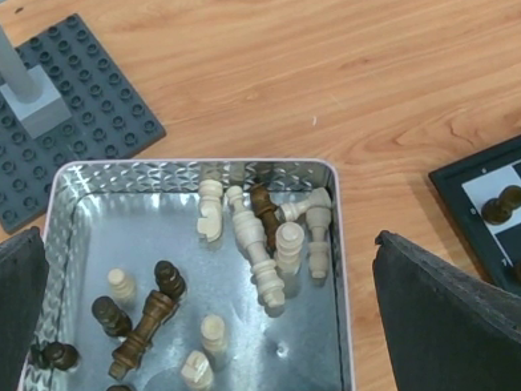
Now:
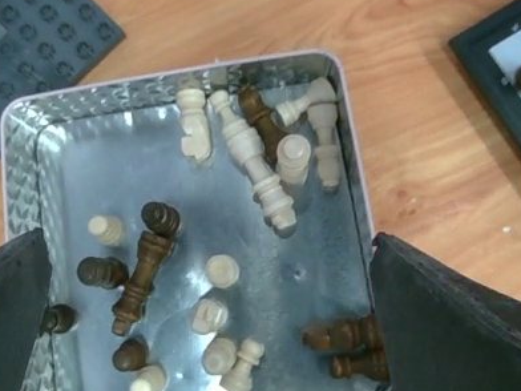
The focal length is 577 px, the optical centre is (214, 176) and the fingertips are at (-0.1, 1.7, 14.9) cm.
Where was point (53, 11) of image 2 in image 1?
[112, 106]
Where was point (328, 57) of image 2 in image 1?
[328, 168]
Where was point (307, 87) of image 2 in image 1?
[309, 194]
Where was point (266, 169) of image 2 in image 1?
[265, 254]
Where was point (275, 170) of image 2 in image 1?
[272, 257]
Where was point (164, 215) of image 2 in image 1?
[173, 275]
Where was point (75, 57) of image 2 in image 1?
[121, 144]
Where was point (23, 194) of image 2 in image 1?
[56, 243]
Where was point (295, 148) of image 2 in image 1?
[292, 232]
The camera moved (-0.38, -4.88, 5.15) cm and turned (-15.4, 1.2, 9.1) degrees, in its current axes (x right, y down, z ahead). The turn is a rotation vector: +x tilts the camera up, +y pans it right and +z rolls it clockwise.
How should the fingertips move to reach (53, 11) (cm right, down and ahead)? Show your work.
In image 1: (112, 106)
Lens distortion: small
With the camera's turn undone = (112, 106) rotated by (15.4, -1.2, -9.1) degrees = (69, -41)
Parallax in y = -41 - 11 = -52 px
Pixels from centre = -41 - 176 = -217 px
Depth = (focal length * move down - pixels from centre * move ahead) / parallax = (577 * (-4.88) - (-217) * 5.15) / (-52) = (-2815.76 - (-1117.55)) / (-52) = -1698.21 / (-52) = 32.7 cm
Right of the camera = (x - centre x) * depth / focal length = (53 - 214) * 32.7 / 577 = -9.1 cm
Down from the camera = (y - centre y) * depth / focal length = (11 - 176) * 32.7 / 577 = -9.4 cm
Offset = (right, down, depth) - fingertips = (-9.1, -9.4, 32.7) - (-0.1, 1.7, 14.9) = (-9.0, -11.1, 17.8) cm
Is that point where the fingertips would close? no
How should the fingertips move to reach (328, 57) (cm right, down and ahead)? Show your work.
In image 1: (328, 168)
Lens distortion: small
With the camera's turn undone = (328, 168) rotated by (15.4, -1.2, -9.1) degrees = (305, -9)
Parallax in y = -9 - 57 = -66 px
Pixels from centre = -9 - 176 = -185 px
Depth = (focal length * move down - pixels from centre * move ahead) / parallax = (577 * (-4.88) - (-185) * 5.15) / (-66) = (-2815.76 - (-952.75)) / (-66) = -1863.01 / (-66) = 28.2 cm
Right of the camera = (x - centre x) * depth / focal length = (328 - 214) * 28.2 / 577 = 5.6 cm
Down from the camera = (y - centre y) * depth / focal length = (57 - 176) * 28.2 / 577 = -5.8 cm
Offset = (right, down, depth) - fingertips = (5.6, -5.8, 28.2) - (-0.1, 1.7, 14.9) = (5.7, -7.5, 13.3) cm
Is that point where the fingertips would close? no
